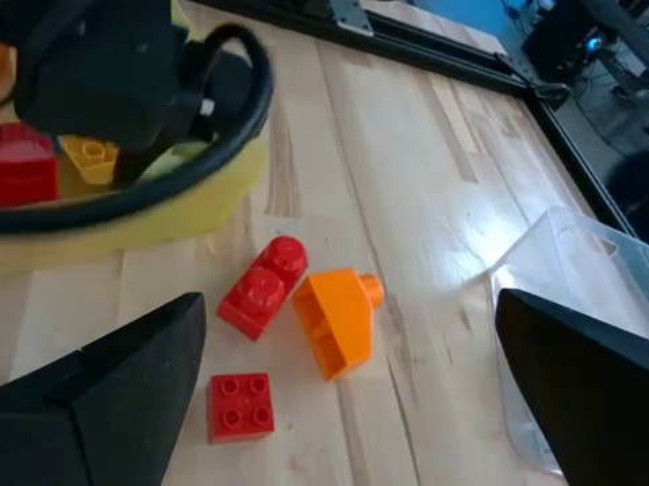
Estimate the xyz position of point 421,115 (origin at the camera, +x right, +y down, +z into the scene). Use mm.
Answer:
(114, -150, 521)

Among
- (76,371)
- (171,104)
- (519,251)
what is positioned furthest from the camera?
(519,251)

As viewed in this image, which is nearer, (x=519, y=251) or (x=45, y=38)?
(x=45, y=38)

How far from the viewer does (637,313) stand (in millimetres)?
466

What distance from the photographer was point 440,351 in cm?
33.2

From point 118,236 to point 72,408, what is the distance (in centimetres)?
22.8

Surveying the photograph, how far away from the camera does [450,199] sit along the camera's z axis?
17.66 inches

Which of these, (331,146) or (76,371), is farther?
(331,146)

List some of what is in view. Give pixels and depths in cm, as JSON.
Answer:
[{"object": "orange wedge", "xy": [337, 321], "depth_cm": 27.4}]

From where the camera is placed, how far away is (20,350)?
0.224 metres

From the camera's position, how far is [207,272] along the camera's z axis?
0.293 meters

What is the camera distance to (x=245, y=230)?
32.4 centimetres

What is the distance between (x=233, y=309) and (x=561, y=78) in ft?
13.296

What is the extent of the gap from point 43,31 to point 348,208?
0.271 m

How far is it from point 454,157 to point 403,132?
0.218 ft

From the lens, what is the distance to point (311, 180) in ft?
1.258

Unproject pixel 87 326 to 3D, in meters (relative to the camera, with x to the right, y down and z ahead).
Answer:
(-0.132, 0.046, 0.244)

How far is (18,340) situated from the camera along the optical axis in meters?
0.226
